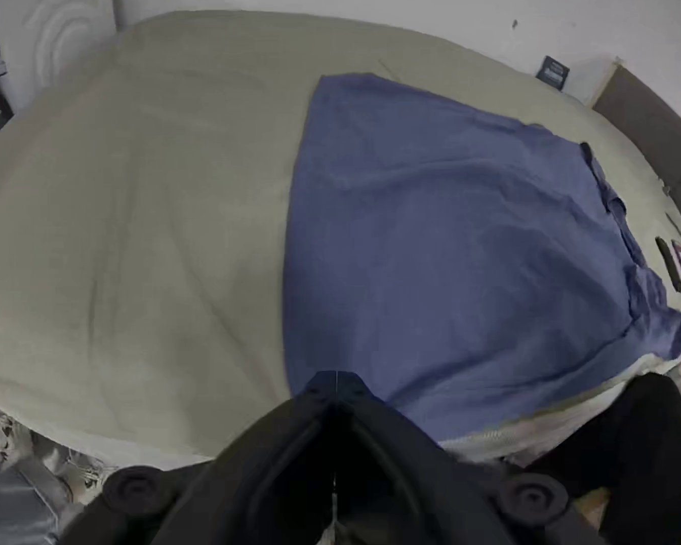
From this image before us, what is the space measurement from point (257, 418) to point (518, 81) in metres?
1.073

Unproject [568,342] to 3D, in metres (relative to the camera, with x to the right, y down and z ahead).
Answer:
(0.228, 0.073, 0.224)

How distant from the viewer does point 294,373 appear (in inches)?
7.22

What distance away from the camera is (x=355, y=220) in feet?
0.823

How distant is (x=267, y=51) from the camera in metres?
0.431

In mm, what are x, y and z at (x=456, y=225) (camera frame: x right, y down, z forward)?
(117, -46, 270)

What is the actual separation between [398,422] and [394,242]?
18.7 centimetres

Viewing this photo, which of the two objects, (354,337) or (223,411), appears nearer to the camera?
(223,411)

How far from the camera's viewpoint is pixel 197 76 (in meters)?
0.353

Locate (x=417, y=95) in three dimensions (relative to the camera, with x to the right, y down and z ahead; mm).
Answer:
(126, -282, 393)

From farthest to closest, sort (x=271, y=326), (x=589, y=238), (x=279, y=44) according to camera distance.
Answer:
(x=279, y=44), (x=589, y=238), (x=271, y=326)

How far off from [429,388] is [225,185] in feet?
0.810

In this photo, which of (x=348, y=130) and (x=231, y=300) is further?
(x=348, y=130)

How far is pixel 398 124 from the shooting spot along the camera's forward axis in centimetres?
34.4

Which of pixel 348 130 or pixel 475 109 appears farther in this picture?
pixel 475 109

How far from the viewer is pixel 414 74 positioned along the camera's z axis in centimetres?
47.2

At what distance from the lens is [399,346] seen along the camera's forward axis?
0.205 m

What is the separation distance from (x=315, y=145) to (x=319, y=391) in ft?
0.888

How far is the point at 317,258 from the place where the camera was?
0.745ft

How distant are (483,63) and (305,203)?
91.2cm

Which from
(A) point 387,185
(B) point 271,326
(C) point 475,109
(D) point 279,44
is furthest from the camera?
(D) point 279,44

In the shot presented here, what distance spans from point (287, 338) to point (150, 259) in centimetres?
13.0

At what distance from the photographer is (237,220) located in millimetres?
232
